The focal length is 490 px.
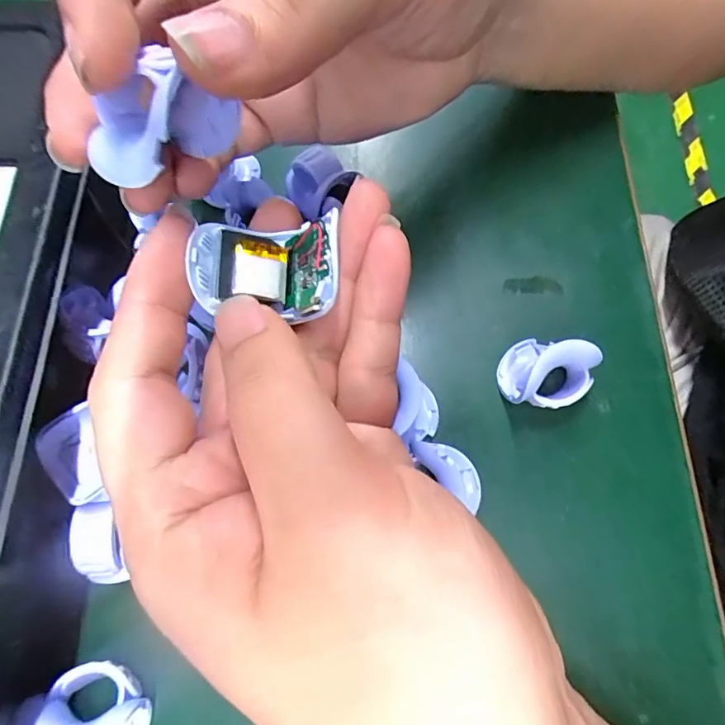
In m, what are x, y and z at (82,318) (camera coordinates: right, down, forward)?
(-0.111, -0.017, 0.192)

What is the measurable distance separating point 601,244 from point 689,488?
11.7 centimetres

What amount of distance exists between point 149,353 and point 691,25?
0.273 metres

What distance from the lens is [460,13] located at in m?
0.146

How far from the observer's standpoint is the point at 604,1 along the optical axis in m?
0.192

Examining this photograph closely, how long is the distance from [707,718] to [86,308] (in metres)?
0.281

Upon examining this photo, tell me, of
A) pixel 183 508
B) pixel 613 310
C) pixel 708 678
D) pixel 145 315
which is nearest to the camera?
pixel 183 508

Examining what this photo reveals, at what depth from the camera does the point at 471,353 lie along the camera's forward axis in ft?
0.750

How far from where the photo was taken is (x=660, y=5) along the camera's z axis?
207 mm

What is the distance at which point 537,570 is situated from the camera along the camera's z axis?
0.629 ft

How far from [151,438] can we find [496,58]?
0.188 metres

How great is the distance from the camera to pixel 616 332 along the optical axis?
226 mm

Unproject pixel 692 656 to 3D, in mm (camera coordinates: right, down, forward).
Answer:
(125, 112, 185)

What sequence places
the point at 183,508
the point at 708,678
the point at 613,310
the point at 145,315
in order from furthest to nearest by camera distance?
1. the point at 613,310
2. the point at 708,678
3. the point at 145,315
4. the point at 183,508

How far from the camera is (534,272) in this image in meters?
0.233

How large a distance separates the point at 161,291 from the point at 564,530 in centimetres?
17.5

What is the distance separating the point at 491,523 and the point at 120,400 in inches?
5.88

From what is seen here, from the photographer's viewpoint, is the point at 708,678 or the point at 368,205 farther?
the point at 708,678

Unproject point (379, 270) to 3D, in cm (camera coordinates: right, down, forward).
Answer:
(0.5, -2.5, 13.2)

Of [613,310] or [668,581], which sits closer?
[668,581]

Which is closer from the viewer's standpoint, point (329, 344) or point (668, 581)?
point (329, 344)

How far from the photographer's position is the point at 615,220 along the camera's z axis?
0.786 feet

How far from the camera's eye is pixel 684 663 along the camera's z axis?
0.184m
